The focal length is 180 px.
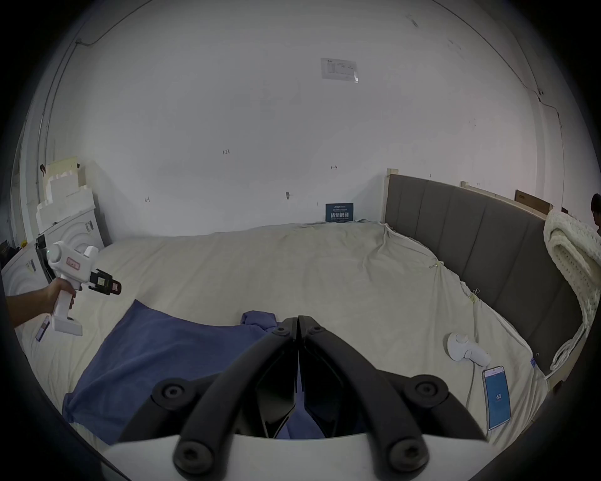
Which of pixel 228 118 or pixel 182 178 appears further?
pixel 182 178

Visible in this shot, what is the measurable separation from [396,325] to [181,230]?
1252 mm

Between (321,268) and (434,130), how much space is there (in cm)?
127.5

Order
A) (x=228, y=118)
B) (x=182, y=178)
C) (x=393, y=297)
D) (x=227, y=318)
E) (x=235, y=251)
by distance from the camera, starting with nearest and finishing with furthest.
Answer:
(x=227, y=318) → (x=393, y=297) → (x=235, y=251) → (x=228, y=118) → (x=182, y=178)

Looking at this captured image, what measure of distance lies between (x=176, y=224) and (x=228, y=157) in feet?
1.850

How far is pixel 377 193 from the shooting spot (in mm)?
1041

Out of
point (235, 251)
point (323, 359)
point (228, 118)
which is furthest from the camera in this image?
point (228, 118)

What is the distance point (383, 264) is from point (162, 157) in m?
1.331

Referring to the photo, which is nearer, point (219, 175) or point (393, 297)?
point (393, 297)

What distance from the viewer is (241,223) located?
1043mm

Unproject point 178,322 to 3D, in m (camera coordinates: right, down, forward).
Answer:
(-0.311, 0.207, 0.351)

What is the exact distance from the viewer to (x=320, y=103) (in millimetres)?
804

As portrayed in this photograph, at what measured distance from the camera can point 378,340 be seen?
1.061ft

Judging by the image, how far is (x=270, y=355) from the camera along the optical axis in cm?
6.5

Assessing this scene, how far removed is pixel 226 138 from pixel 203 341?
974 mm

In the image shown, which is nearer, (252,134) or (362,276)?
(362,276)

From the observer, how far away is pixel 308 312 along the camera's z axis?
0.414m

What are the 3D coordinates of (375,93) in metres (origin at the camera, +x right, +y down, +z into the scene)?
(0.452, -0.897, 0.778)

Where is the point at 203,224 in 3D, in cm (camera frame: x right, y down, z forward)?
(-61.7, -10.5, 101.9)

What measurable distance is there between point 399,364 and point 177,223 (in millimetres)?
1305

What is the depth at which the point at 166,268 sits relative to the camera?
601mm

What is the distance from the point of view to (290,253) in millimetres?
695

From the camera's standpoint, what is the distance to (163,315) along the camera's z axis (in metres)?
0.366
